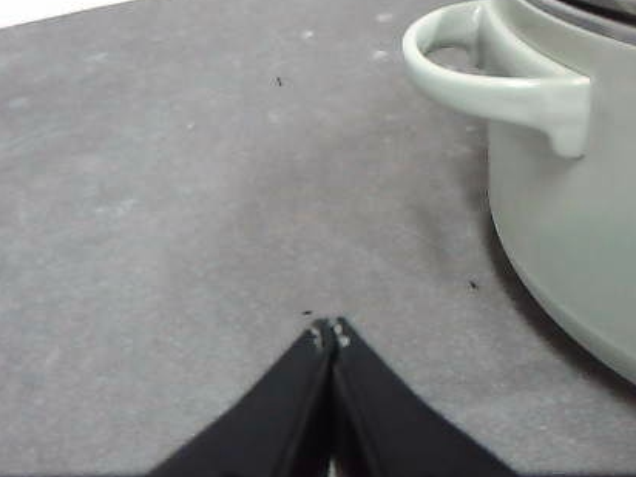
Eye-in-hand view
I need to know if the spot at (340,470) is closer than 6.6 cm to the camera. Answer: no
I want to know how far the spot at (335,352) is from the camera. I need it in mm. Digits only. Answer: 115
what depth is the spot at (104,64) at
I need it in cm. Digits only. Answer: 61.0
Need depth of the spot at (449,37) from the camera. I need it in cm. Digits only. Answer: 24.2
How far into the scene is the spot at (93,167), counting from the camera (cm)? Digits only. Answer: 46.3
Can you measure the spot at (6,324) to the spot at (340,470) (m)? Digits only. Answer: 0.285
